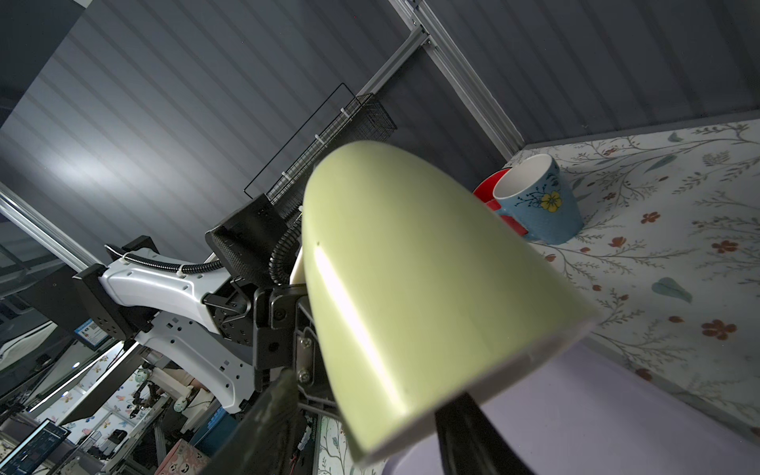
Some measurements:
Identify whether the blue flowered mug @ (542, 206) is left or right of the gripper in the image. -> right
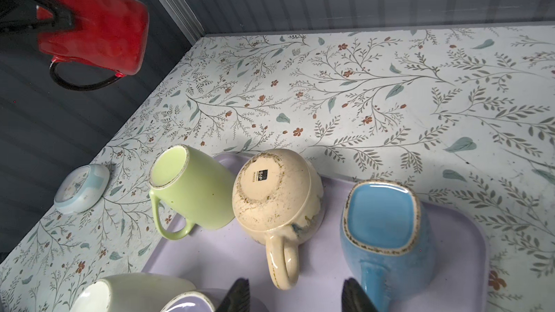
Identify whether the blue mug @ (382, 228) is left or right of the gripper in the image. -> right
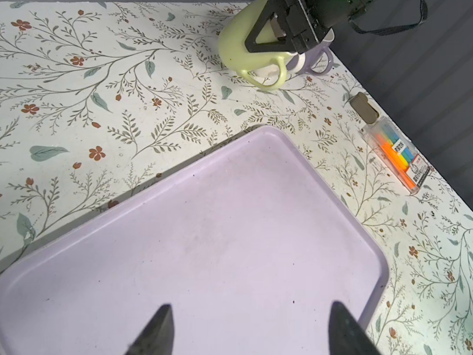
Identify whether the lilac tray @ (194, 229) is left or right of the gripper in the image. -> left
